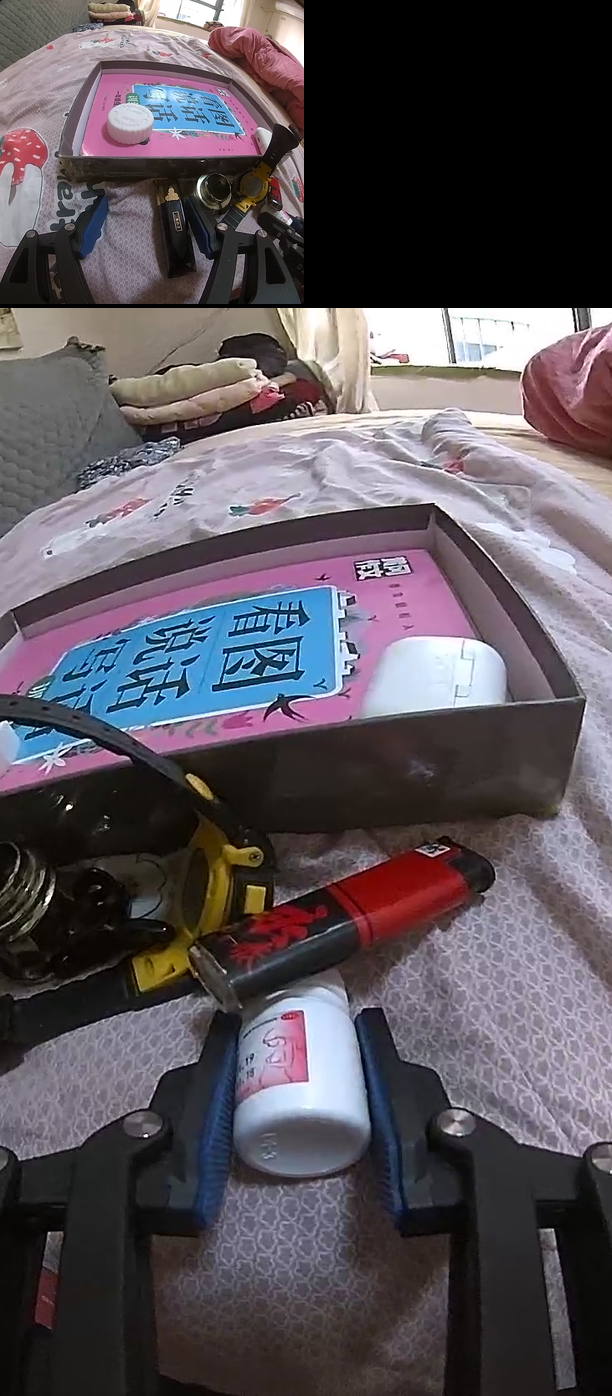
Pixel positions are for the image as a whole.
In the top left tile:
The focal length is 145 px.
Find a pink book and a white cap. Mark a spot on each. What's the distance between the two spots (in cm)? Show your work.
Pink book: pixel (197, 130), depth ≈ 17.2 cm
White cap: pixel (130, 124), depth ≈ 13.8 cm
Gap in the image plane ≈ 7.9 cm
Depth gap = 17.2 - 13.8 = 3.4 cm
Distance = √(gap in the image plane² + depth gap²) = √(7.9² + 3.4²) = 8.6 cm
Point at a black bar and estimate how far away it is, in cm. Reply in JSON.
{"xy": [177, 230], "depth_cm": 9.8}
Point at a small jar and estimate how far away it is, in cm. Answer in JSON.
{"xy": [215, 190], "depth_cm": 10.9}
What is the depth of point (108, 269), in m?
0.084
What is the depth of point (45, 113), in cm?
16.4
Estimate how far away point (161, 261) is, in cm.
9.5
